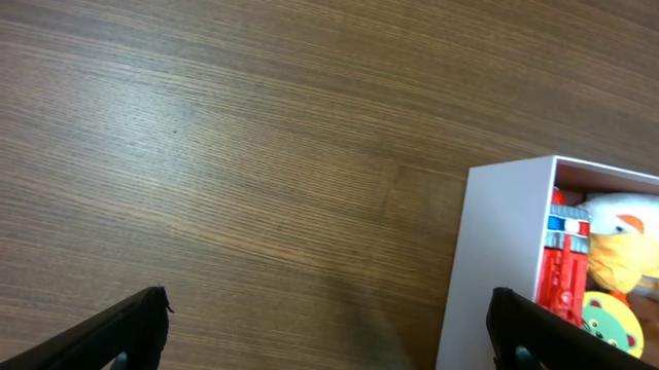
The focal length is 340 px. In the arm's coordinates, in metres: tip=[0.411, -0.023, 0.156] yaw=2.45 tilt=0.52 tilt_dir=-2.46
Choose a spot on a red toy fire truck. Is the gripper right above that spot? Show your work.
Red toy fire truck: pixel (563, 270)
Going straight down, the gripper lands at: (304, 240)
Gap right in the picture ~ 0.160 m
Gap up in the picture ~ -0.011 m
Picture right, in the arm's axes = (cos(yaw), sin(yaw)) = (cos(2.45), sin(2.45)) = (-0.770, 0.638)
Picture up, in the arm's axes = (-sin(yaw), cos(yaw)) = (-0.638, -0.770)
Move = gap right * picture right + gap up * picture up = 0.160 * (-0.770, 0.638) + (-0.011) * (-0.638, -0.770) = (-0.116, 0.111) m
Goal = tip + move = (0.411, -0.023) + (-0.116, 0.111) = (0.295, 0.088) m
Distance to move = sqrt((-0.116)**2 + 0.111**2) = 0.161 m
Lined up (within 0.02 m)? 0.161 >= 0.02, so no
